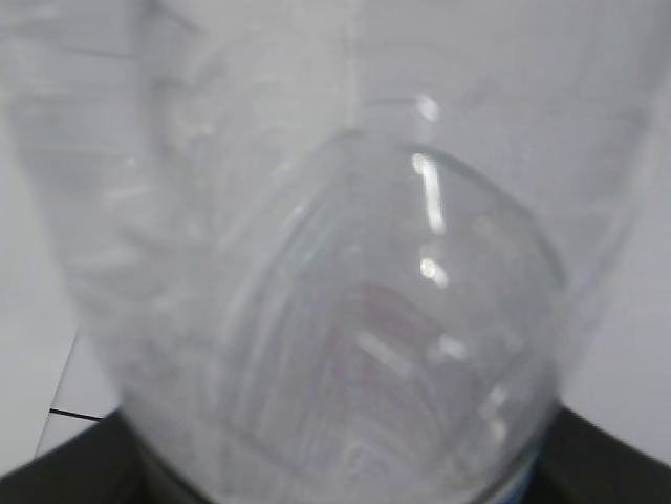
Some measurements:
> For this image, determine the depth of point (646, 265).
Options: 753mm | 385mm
385mm
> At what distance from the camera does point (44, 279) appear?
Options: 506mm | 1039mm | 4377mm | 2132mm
506mm
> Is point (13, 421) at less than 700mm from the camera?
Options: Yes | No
Yes
